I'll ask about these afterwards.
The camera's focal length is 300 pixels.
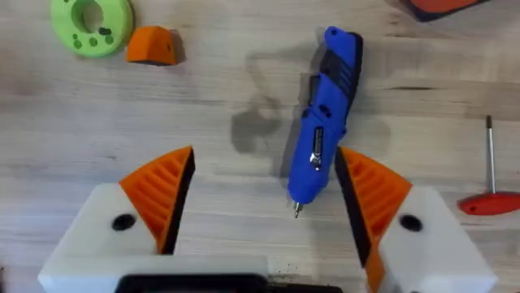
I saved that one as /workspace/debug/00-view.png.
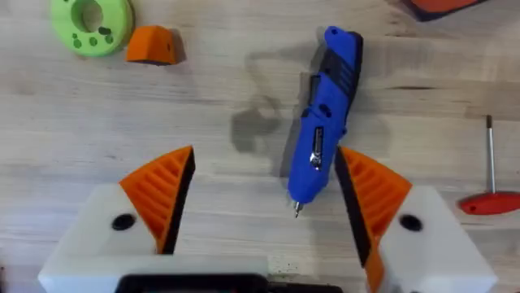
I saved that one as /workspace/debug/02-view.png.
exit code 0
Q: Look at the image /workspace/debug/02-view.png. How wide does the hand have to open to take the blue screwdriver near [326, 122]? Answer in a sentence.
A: The real-world width of the blue screwdriver near [326, 122] is close to 5.3 cm.
